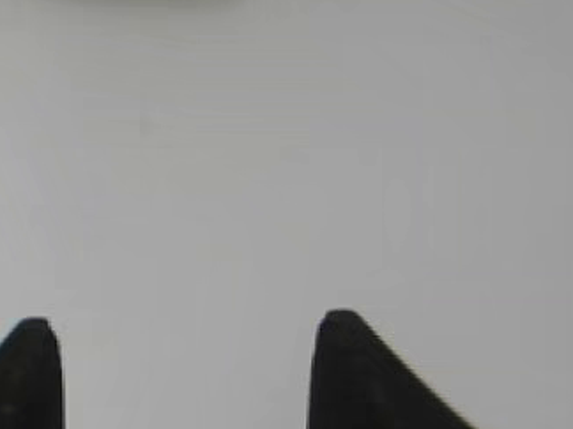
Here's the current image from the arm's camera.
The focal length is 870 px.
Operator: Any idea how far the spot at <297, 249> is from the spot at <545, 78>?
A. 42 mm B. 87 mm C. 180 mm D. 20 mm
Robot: C. 180 mm
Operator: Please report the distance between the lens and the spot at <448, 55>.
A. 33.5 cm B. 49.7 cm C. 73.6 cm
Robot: B. 49.7 cm
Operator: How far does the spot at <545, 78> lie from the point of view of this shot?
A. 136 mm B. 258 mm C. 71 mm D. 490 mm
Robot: D. 490 mm
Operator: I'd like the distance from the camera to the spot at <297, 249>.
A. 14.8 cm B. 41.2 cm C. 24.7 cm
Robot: B. 41.2 cm
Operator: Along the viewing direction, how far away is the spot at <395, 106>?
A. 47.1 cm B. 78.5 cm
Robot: A. 47.1 cm
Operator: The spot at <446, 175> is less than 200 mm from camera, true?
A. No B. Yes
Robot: A. No
